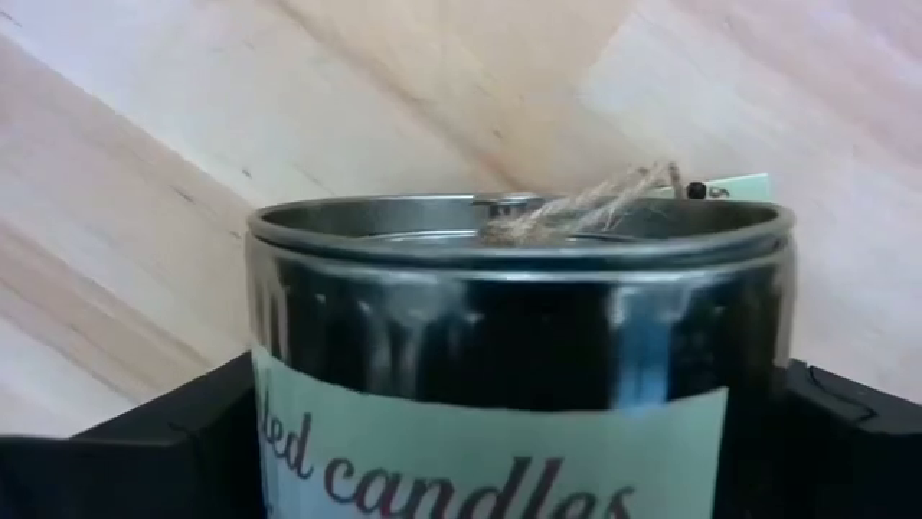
What's the spacing between the jaw tips and the shiny silver candle tin at (520, 359)? Use cm. Number only.
Answer: 6.1
